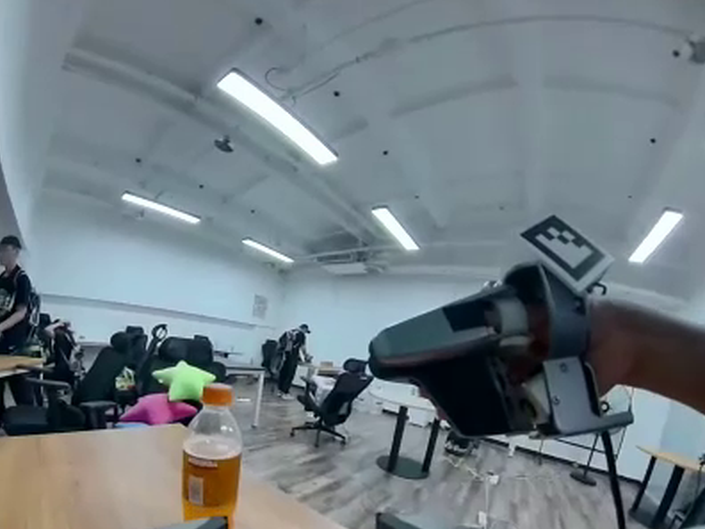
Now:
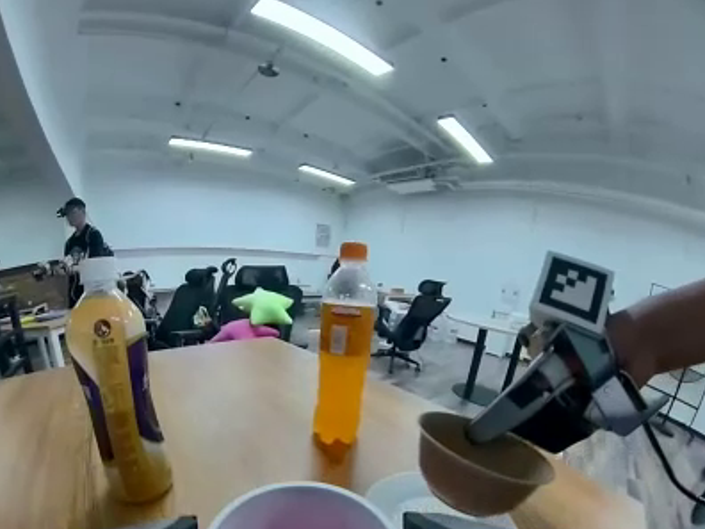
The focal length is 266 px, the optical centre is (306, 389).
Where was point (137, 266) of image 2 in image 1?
[68, 316]
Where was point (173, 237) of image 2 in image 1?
[111, 290]
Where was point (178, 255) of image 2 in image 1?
[113, 309]
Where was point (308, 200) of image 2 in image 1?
[249, 272]
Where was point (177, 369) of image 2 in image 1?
[66, 464]
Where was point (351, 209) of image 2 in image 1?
[289, 284]
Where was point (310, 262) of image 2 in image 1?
[245, 331]
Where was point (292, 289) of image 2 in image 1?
[215, 365]
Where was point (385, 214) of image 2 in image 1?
[320, 291]
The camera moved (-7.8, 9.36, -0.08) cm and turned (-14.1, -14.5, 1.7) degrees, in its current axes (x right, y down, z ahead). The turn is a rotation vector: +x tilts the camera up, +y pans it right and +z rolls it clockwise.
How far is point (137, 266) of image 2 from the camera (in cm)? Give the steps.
In image 1: (68, 316)
Lens distortion: too large to triangulate
Depth by eye ≈ 424.1 cm
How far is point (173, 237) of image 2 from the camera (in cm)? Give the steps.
In image 1: (111, 290)
Lens distortion: too large to triangulate
Depth by eye ≈ 436.9 cm
